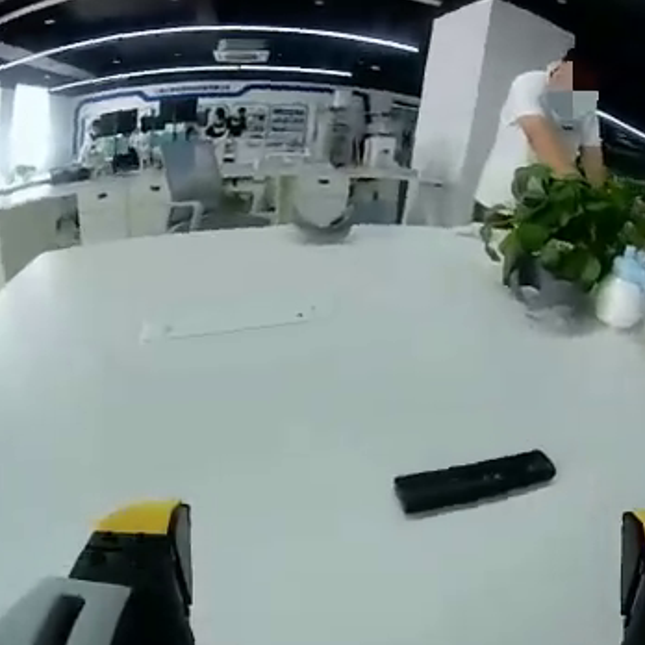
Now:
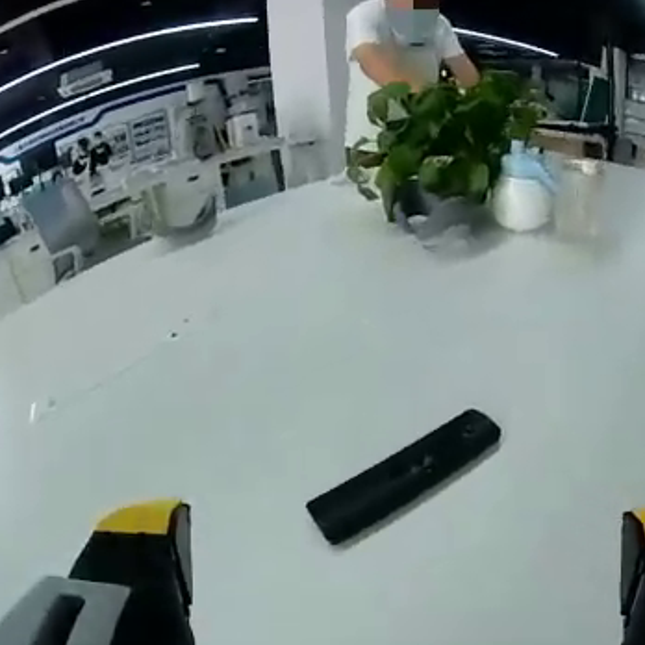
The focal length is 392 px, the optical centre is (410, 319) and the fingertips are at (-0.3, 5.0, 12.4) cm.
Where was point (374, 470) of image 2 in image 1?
[454, 470]
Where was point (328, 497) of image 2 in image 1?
[414, 478]
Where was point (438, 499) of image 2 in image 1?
[497, 506]
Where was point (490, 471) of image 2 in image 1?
[542, 499]
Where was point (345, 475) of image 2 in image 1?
[429, 468]
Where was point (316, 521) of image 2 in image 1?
[398, 493]
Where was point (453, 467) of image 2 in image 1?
[514, 486]
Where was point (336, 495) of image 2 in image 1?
[420, 479]
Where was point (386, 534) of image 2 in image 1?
[451, 519]
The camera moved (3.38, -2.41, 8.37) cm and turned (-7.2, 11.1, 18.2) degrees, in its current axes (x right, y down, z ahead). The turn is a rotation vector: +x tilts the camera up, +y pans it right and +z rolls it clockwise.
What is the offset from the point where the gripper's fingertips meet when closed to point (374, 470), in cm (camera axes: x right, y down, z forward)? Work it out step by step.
In image 1: (454, 470)
Lens distortion: small
Without the rotation = (454, 470) rotated by (7.2, -11.1, -18.2) degrees = (414, 407)
Shift in y = 407 − 470 = -63 px
Pixels from centre = 407 − 319 = 88 px
Depth = (focal length × move down − pixels from centre × move ahead) ÷ shift = (392 × (-2.41) − 88 × 8.37) ÷ (-63) = (-944.72 − 736.56) ÷ (-63) = -1681.28 ÷ (-63) = 26.7 cm
Right of the camera ≈ -2.6 cm
Down from the camera ≈ 10.8 cm
Offset = (right, down, depth) − fingertips = (-2.6, 10.8, 26.7) − (-0.3, 5.0, 12.4) = (-2.3, 5.8, 14.3) cm
Between the fingers? no
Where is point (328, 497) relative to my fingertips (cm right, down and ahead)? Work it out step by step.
In image 1: (414, 478)
Lens distortion: too large to triangulate
Depth ≈ 24.4 cm
Right of the camera ≈ -5.5 cm
Down from the camera ≈ 12.1 cm
Offset = (right, down, depth) − fingertips = (-5.5, 12.1, 24.4) − (-0.3, 5.0, 12.4) = (-5.2, 7.1, 12.0) cm
Between the fingers? no
